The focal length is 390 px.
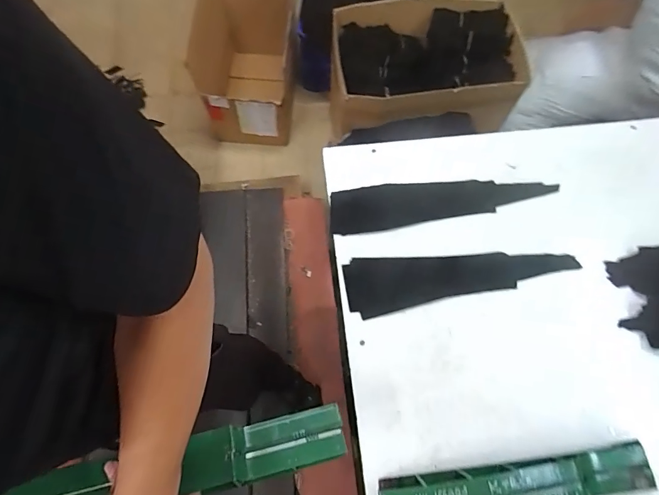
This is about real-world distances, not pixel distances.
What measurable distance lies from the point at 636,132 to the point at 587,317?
0.430 metres

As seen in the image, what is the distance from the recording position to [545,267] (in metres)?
0.799

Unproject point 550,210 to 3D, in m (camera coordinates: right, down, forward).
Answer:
(0.467, -0.079, 0.833)

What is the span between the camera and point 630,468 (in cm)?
65.5

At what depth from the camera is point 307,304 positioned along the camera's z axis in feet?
4.782

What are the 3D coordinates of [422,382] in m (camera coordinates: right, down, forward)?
(0.173, 0.250, 0.730)

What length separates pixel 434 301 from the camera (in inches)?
30.58

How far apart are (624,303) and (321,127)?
132.4cm

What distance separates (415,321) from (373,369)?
12.3cm

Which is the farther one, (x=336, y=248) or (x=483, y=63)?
(x=483, y=63)

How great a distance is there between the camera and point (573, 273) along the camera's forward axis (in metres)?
0.791

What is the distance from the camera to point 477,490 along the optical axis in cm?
60.5

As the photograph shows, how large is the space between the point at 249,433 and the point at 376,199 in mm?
526

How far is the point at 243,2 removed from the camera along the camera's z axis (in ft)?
5.824

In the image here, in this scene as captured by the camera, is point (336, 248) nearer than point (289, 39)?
Yes

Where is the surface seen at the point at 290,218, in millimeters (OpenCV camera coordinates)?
(-155, -115, 1552)

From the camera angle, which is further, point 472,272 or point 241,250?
point 241,250

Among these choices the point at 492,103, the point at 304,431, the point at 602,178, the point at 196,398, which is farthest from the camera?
the point at 492,103

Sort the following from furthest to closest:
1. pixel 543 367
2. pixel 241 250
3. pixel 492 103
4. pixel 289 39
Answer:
pixel 289 39, pixel 241 250, pixel 492 103, pixel 543 367

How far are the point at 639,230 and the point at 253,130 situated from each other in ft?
4.629

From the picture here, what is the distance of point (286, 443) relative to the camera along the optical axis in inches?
20.81

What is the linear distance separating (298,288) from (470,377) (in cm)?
84.1

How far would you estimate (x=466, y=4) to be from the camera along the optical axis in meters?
1.331
